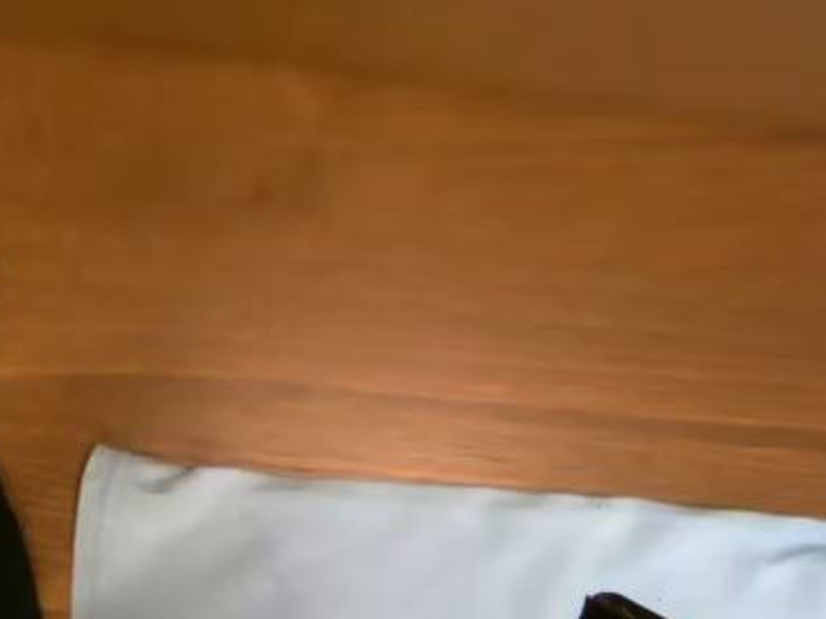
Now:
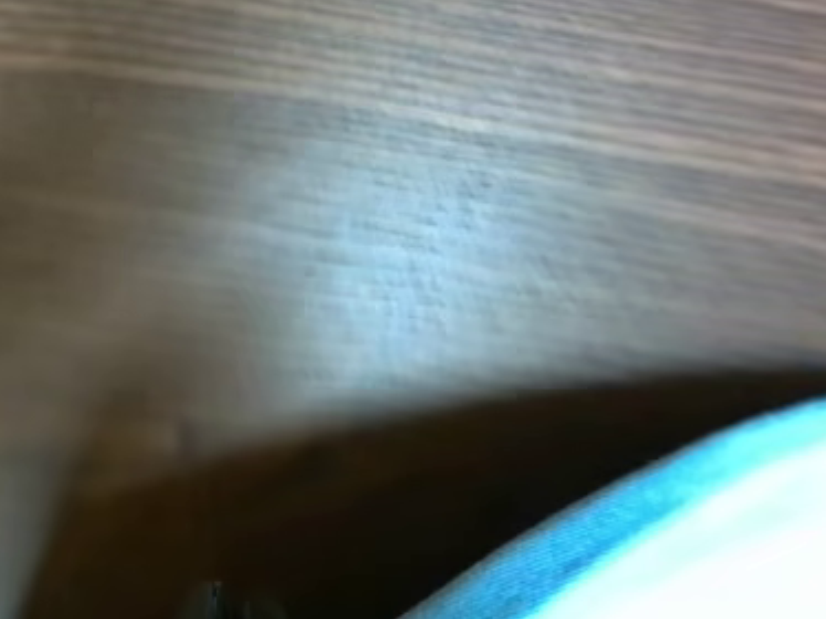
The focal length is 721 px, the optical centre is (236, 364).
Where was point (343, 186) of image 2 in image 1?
[301, 425]
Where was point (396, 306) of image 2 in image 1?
[342, 493]
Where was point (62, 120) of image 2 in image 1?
[135, 399]
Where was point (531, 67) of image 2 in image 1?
[397, 353]
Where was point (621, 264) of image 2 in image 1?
[474, 457]
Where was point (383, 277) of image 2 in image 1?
[332, 476]
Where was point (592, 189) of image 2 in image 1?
[447, 415]
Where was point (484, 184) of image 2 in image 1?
[383, 417]
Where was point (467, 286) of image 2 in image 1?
[383, 478]
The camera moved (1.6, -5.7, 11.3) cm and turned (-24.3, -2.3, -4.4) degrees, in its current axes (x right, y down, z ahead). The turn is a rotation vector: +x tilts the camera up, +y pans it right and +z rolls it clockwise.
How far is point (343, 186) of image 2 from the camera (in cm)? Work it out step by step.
Same point in image 1: (301, 425)
Lens distortion: small
Without the rotation = (301, 425) rotated by (24.3, 2.3, 4.4) degrees = (342, 116)
Shift in y = 116 − 186 = -70 px
Pixels from centre = 116 − 364 = -248 px
Depth = (focal length × move down − pixels from centre × move ahead) / shift = (721 × (-5.7) − (-248) × 11.3) / (-70) = (-4109.7 − (-2802.4)) / (-70) = -1307.3 / (-70) = 18.7 cm
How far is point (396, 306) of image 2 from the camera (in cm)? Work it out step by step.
Same point in image 1: (342, 493)
Lens distortion: small
Without the rotation = (342, 493) rotated by (24.3, 2.3, 4.4) degrees = (375, 191)
Shift in y = 191 − 306 = -115 px
Pixels from centre = 191 − 364 = -173 px
Depth = (focal length × move down − pixels from centre × move ahead) / shift = (721 × (-5.7) − (-173) × 11.3) / (-115) = (-4109.7 − (-1954.9)) / (-115) = -2154.8 / (-115) = 18.7 cm
